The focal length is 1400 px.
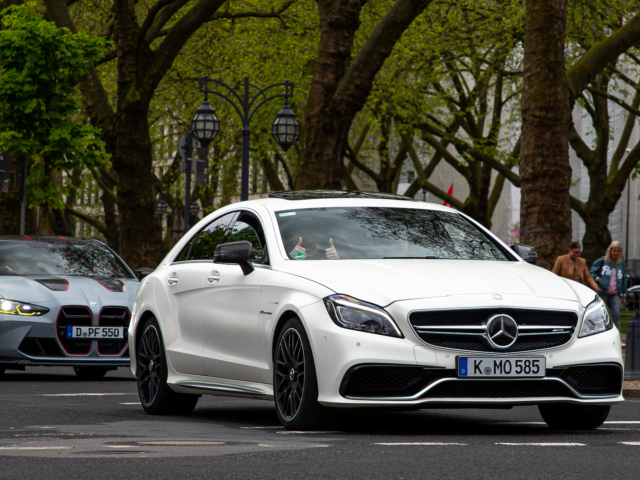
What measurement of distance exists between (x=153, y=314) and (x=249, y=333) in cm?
165

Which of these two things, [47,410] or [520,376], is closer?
[520,376]

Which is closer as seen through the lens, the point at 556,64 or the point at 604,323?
the point at 604,323

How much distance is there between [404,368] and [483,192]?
40.1m

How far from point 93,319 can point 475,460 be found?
8.73 m

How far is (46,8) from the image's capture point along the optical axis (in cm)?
3199

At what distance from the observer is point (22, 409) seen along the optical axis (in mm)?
11072

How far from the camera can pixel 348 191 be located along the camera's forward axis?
10.8 m

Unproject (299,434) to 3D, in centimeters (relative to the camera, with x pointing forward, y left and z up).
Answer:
(869, 13, -120)

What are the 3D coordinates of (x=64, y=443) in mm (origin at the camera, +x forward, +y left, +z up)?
(8109, 1457, -1164)

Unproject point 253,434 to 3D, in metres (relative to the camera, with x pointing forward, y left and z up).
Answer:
(8.84, 0.41, -1.22)

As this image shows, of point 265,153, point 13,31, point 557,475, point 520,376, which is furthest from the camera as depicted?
point 265,153

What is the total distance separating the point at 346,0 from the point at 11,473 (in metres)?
16.5

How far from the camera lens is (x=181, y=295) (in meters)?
10.6

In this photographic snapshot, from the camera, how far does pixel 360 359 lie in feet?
27.4

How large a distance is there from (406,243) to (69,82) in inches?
725

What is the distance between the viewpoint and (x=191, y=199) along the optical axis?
60.0 metres

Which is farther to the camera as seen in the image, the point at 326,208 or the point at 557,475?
the point at 326,208

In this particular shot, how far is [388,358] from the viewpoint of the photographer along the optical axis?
27.4 ft

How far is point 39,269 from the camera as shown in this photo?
16.2 meters

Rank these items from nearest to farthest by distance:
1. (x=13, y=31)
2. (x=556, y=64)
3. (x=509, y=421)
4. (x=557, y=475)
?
(x=557, y=475) → (x=509, y=421) → (x=556, y=64) → (x=13, y=31)

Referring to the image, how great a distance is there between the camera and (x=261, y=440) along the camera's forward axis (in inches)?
325

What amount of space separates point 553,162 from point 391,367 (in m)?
10.6
